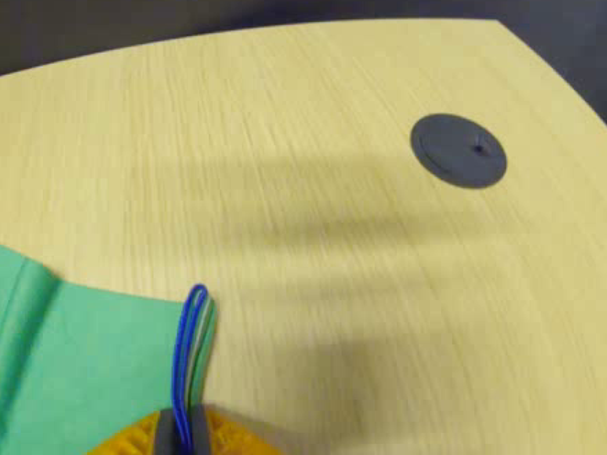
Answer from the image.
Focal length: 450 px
Operator: Please tell me the depth of pixel (57, 137) as seen from the camera. Report lengths in cm.
Robot: 21.3 centimeters.
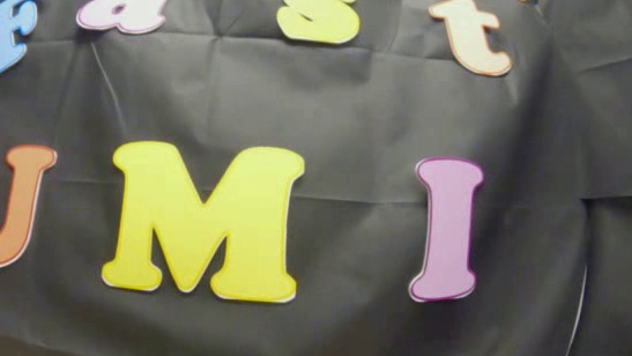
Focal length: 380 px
Operator: Please tell me the depth of pixel (208, 274) as seen from the camera. Report lengths in cm.
Robot: 59.8 centimeters.
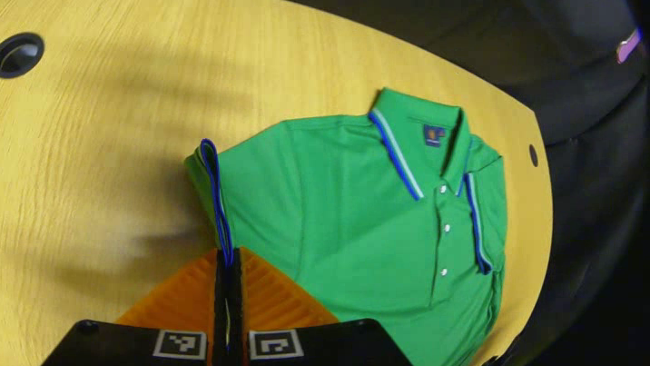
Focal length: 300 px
Operator: Please tell me the depth of pixel (289, 326) as seen from the camera. Report lengths in cm.
Robot: 8.7 centimeters.
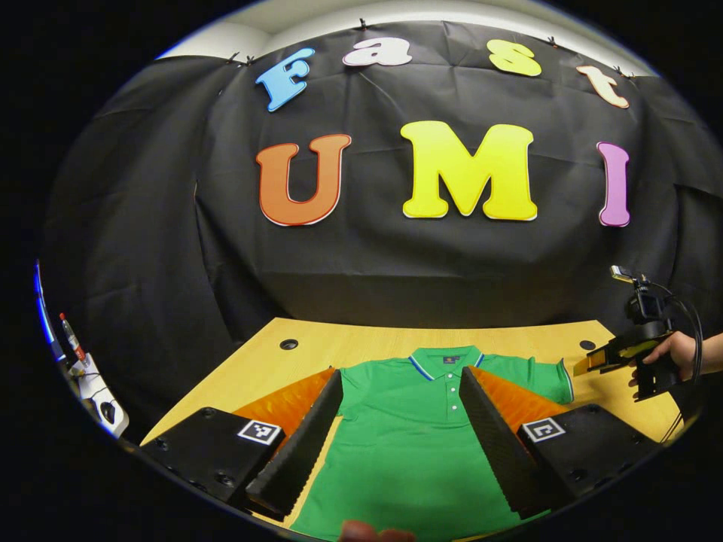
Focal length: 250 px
Operator: Please tell me the depth of pixel (528, 396) as seen from the camera. Report lengths in cm.
Robot: 8.4 centimeters.
